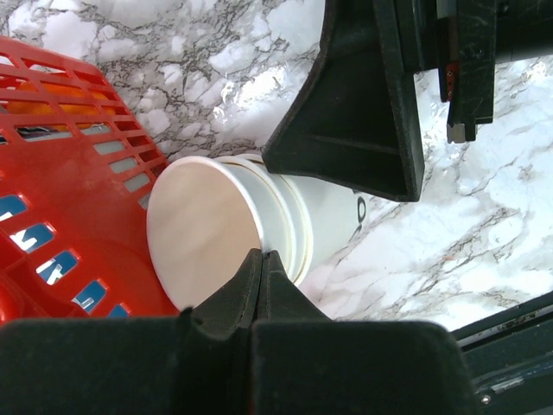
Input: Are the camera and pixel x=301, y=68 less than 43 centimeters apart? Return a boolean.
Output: True
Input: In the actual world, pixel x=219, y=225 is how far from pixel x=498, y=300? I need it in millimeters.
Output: 334 millimeters.
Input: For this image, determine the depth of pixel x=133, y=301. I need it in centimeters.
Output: 16.7 centimeters.
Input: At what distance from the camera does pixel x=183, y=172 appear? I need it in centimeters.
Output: 17.8 centimeters.
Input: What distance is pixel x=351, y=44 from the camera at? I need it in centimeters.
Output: 10.6 centimeters.
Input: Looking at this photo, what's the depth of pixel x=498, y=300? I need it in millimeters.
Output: 366 millimeters.
